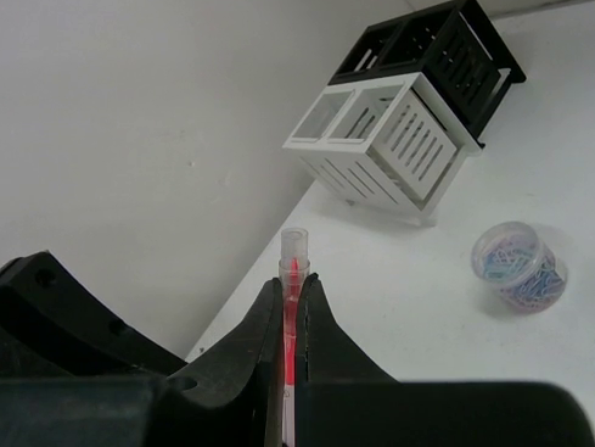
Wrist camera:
[request] Please tell me the depth of the surface at (x=207, y=49) as seen from the camera.
[reply] About 73.3 cm.
[request] camera to the surface at (x=215, y=292) distance pls
[reply] 81.2 cm or so.
[request] Does the surface at (x=156, y=50) or the surface at (x=559, y=73) sit farther from the camera?
[reply] The surface at (x=156, y=50) is farther.
